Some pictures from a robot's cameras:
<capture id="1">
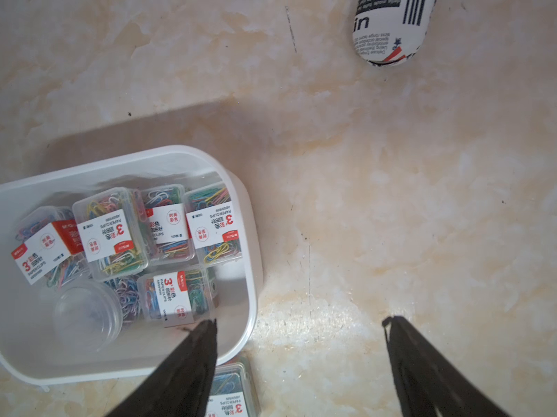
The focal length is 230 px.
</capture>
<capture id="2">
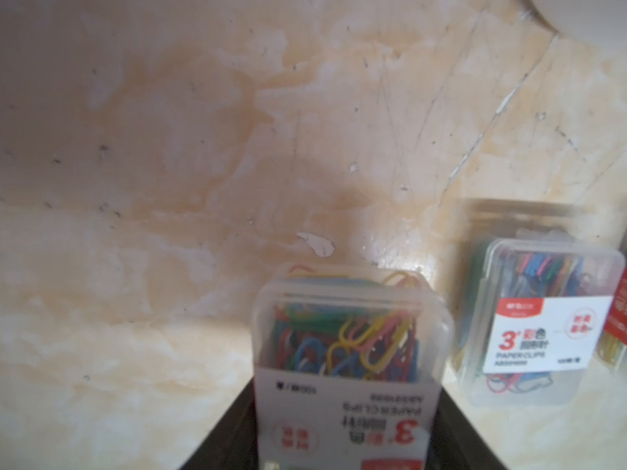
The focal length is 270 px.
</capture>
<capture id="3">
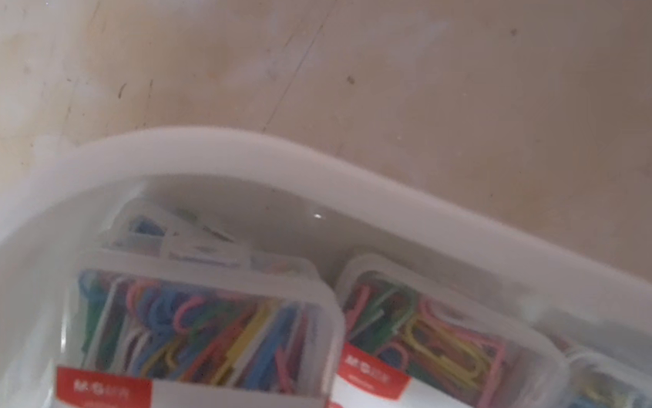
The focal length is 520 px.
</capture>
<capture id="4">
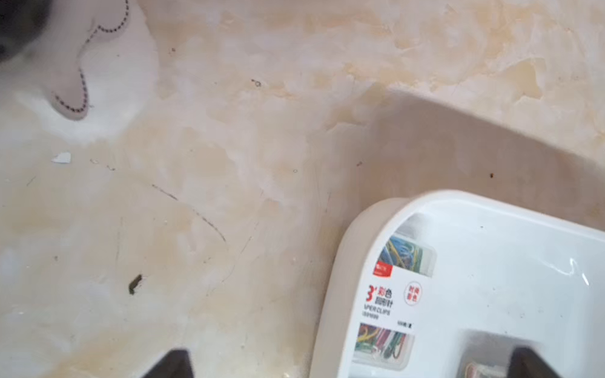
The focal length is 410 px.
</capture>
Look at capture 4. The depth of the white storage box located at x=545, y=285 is 29.7 cm.
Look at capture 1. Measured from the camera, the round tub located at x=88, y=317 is 22.4 cm away.
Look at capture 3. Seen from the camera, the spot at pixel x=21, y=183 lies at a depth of 12.8 cm.
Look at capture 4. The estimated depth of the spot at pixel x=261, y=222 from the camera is 23.9 cm.
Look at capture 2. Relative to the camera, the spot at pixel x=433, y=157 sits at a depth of 10.4 cm.
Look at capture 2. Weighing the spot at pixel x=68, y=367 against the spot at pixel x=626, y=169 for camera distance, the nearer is the spot at pixel x=626, y=169.
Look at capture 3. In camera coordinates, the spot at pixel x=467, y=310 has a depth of 12.4 cm.
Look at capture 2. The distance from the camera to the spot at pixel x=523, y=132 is 10.1 cm.
